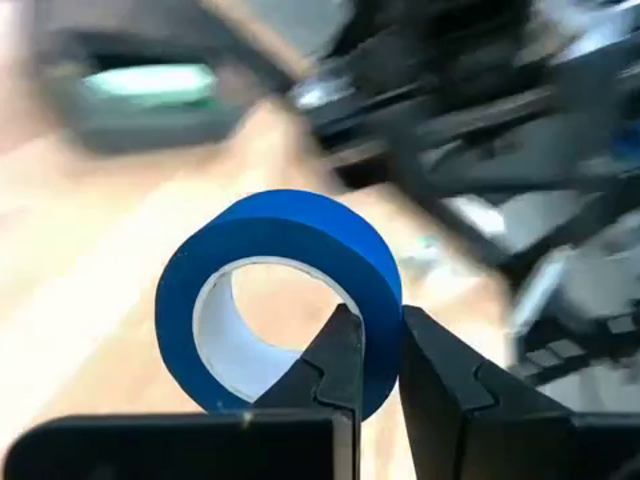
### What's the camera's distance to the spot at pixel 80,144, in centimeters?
Approximately 37.0 cm.

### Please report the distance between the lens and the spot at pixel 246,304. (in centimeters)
It's about 38.0 cm away.

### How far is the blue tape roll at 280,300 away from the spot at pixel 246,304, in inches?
Just about 1.4 in.

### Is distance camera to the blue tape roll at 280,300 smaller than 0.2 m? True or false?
False

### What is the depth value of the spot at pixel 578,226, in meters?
I'd estimate 0.603 m.

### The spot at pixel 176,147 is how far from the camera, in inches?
Estimated at 17.5 in.

